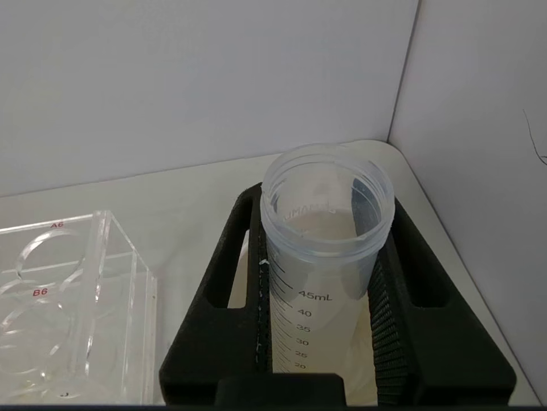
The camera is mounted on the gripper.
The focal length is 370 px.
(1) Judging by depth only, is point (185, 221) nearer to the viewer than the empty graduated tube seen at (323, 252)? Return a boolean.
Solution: False
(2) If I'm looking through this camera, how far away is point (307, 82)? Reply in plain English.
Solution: Its depth is about 26 centimetres.
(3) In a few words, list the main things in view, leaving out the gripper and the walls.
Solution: Graduated plastic tube, clear plastic holder, white surface
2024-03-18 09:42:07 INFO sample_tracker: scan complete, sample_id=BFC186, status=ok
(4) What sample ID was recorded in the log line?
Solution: The recorded sample ID is BFC186.
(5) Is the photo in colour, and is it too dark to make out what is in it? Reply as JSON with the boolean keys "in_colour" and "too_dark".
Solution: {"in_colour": true, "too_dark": false}
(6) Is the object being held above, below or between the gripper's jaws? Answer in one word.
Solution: Between
